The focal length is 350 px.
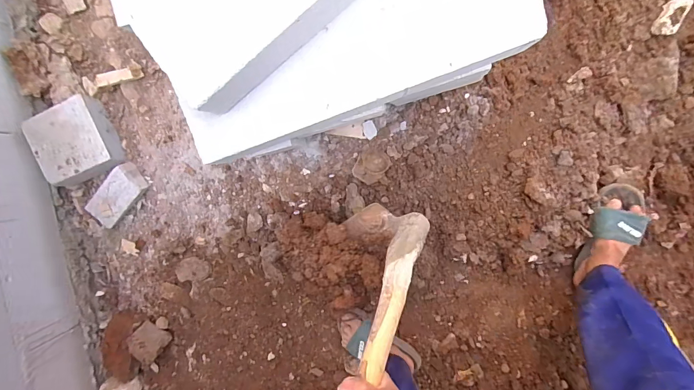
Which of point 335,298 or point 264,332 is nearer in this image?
point 335,298

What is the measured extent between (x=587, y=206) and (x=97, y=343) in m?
1.513

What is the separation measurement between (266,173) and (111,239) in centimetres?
60.7

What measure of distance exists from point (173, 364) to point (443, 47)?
121.2 cm

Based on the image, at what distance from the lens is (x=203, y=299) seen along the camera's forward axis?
104.3 cm

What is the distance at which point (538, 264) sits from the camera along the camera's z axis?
953mm

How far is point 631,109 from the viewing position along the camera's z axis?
2.655ft

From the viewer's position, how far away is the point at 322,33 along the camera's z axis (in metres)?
0.557

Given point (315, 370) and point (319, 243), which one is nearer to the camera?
point (319, 243)

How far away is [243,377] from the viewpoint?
106.0 centimetres

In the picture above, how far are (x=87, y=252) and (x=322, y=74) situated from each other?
1.068 meters

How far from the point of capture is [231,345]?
104.1 cm

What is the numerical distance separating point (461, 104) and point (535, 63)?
0.227 meters

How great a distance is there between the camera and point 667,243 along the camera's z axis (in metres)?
0.898

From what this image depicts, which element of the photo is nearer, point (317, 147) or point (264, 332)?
point (317, 147)

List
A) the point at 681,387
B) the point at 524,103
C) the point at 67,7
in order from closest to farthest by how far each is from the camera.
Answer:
1. the point at 681,387
2. the point at 524,103
3. the point at 67,7

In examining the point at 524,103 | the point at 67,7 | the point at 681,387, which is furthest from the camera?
the point at 67,7

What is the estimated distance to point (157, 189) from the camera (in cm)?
105.3

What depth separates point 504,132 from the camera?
2.905ft

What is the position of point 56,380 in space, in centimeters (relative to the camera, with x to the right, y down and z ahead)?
(-84.5, 54.2, 97.1)

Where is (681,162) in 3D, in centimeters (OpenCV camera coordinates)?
(83.8, -8.0, 90.5)

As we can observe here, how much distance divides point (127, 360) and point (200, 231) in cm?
48.6

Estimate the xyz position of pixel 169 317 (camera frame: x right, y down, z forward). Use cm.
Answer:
(-56.9, 39.1, 108.4)
